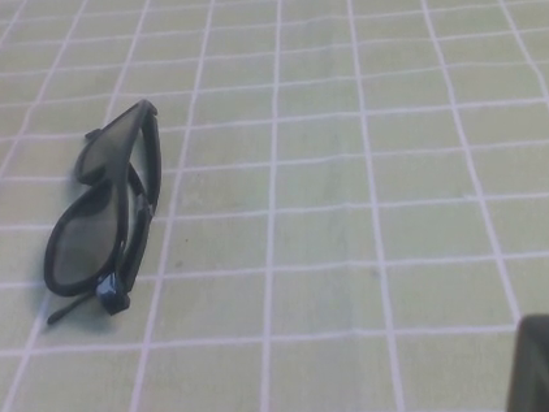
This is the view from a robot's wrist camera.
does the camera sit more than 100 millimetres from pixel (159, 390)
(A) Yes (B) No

(A) Yes

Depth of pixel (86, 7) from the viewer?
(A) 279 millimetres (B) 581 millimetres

(B) 581 millimetres

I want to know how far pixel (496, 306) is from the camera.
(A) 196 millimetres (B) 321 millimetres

(B) 321 millimetres

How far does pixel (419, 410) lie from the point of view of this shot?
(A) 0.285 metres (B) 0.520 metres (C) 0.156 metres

(A) 0.285 metres

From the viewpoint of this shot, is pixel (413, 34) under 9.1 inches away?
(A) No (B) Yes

(A) No

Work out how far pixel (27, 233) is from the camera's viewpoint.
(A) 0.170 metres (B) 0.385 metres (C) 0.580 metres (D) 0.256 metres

(B) 0.385 metres

